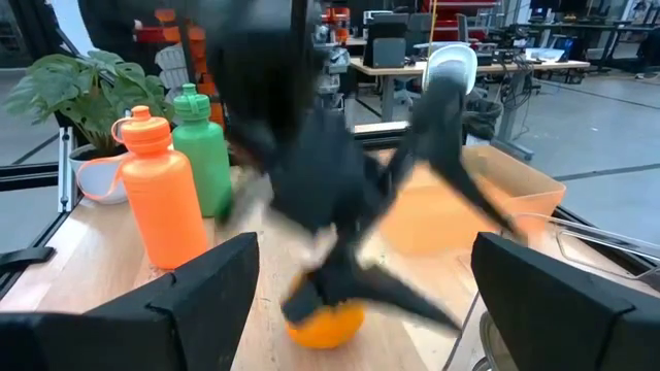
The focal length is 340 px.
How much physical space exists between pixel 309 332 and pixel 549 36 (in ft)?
17.39

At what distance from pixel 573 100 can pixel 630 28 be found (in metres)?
1.09

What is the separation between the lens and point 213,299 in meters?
0.07

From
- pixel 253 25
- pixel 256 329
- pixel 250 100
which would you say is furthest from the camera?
pixel 256 329

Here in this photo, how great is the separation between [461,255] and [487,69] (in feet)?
7.96

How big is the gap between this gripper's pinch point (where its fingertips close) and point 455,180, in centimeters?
10.6

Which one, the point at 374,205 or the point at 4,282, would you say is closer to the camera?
the point at 374,205

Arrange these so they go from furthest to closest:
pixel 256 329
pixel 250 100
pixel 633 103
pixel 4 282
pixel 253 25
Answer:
pixel 633 103, pixel 4 282, pixel 256 329, pixel 250 100, pixel 253 25

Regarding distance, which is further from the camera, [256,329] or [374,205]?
[256,329]

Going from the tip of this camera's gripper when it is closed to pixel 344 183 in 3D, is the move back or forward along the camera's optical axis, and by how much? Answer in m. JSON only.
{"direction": "forward", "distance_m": 0.081}

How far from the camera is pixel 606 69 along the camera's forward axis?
4.70 metres

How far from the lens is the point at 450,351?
0.31 m

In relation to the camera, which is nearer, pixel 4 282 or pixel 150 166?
pixel 150 166

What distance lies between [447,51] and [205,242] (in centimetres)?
237.5

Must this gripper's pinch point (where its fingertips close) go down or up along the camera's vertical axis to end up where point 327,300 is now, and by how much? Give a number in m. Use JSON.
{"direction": "down", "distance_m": 0.051}

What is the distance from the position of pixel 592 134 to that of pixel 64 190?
4.28 metres

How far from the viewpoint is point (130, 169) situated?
35.3cm

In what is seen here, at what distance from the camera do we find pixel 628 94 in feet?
15.21

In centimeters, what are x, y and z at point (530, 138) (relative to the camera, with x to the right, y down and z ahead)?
(199.7, -49.3, 333.6)

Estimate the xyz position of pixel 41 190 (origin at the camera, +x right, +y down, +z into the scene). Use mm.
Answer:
(-551, 5, 623)

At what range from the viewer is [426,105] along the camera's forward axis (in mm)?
188

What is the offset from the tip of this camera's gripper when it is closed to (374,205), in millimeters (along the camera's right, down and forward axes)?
(16, -7, 97)

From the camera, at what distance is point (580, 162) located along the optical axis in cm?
280.0

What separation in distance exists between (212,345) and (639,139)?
4432 millimetres

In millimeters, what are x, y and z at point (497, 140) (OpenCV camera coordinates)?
(1577, -448, 3170)

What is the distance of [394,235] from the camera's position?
17.92 inches

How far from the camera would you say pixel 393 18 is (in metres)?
2.27
